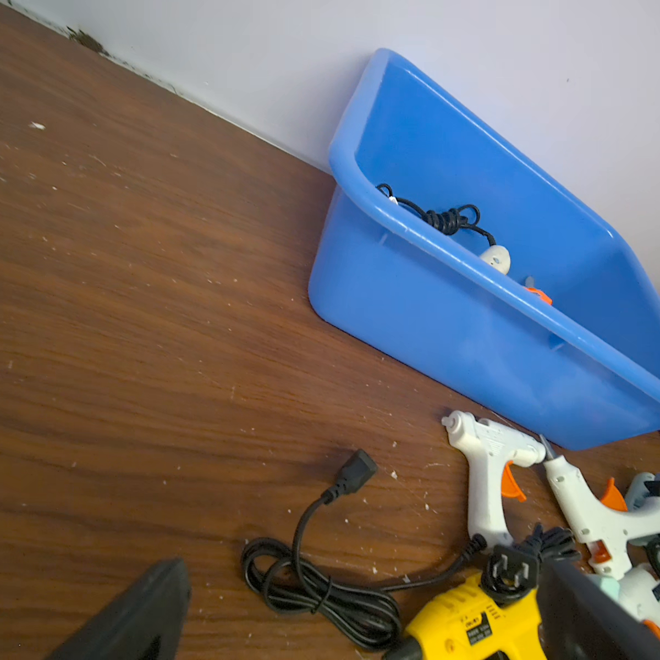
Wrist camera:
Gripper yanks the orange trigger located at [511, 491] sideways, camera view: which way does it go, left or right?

Left.

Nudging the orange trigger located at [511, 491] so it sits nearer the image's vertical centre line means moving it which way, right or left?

Left.

